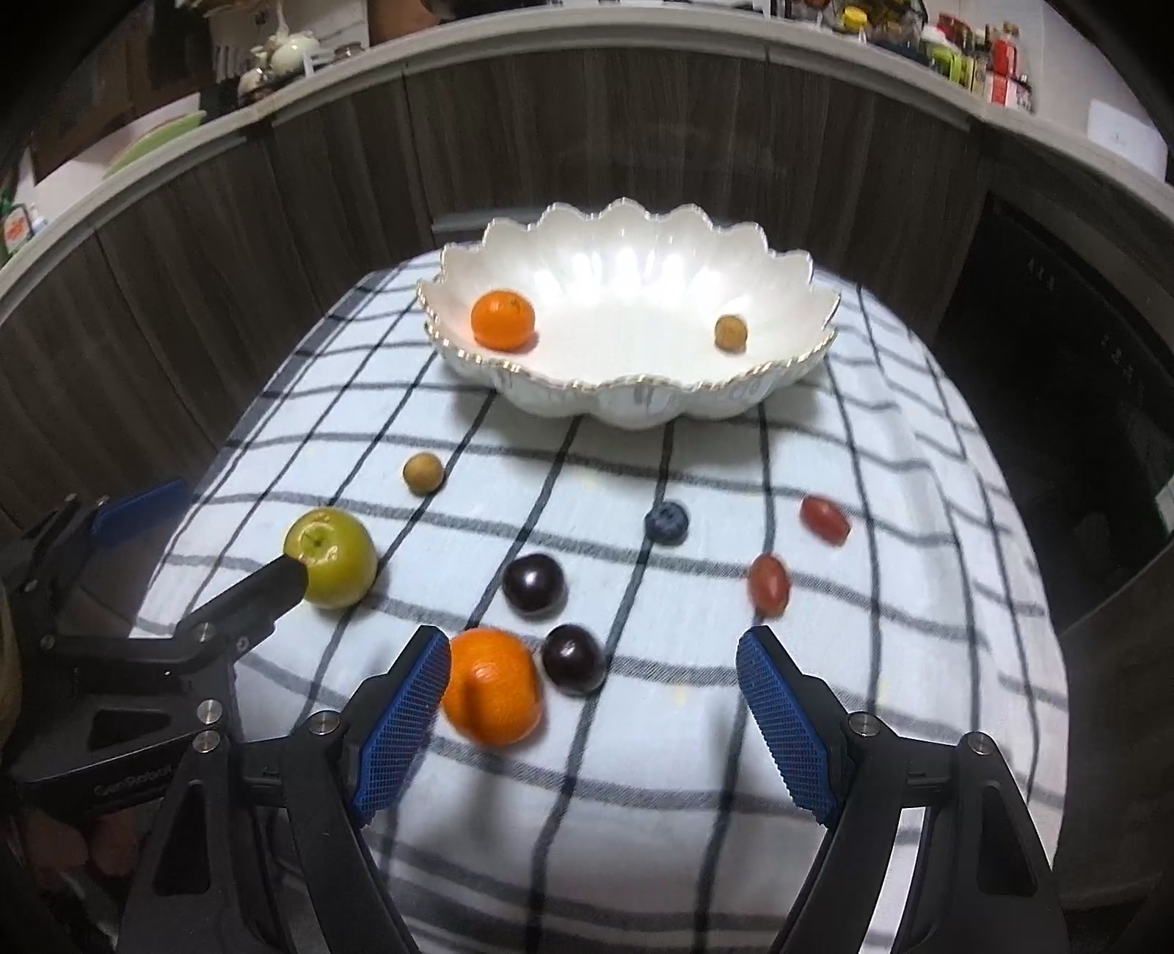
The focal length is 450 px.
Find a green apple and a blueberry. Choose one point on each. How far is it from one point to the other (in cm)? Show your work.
Green apple: pixel (332, 557), depth ≈ 17.4 cm
Blueberry: pixel (666, 523), depth ≈ 21.2 cm
Gap in the image plane ≈ 15.0 cm
Depth gap = 21.2 - 17.4 = 3.8 cm
Total distance = √(gap in the image plane² + depth gap²) = √(15.0² + 3.8²) = 15.5 cm
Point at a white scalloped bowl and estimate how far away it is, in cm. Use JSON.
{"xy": [513, 382], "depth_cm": 21.0}
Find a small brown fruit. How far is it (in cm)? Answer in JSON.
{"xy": [424, 472], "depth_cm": 23.2}
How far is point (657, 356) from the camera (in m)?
0.304
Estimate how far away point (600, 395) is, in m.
0.202
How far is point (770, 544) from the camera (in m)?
0.217
